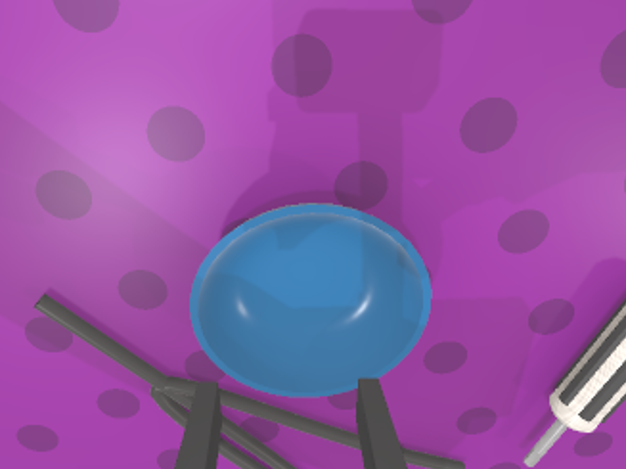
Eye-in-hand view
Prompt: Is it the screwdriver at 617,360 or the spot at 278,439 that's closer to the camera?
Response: The screwdriver at 617,360.

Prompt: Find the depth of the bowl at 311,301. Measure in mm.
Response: Approx. 201 mm.

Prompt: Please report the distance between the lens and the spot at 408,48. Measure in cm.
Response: Approx. 15.8 cm.

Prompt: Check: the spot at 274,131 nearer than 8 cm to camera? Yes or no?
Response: No.

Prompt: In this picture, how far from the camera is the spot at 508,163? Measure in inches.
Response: Approx. 7.2 in.

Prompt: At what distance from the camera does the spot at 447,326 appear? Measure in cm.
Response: Approx. 21.9 cm.

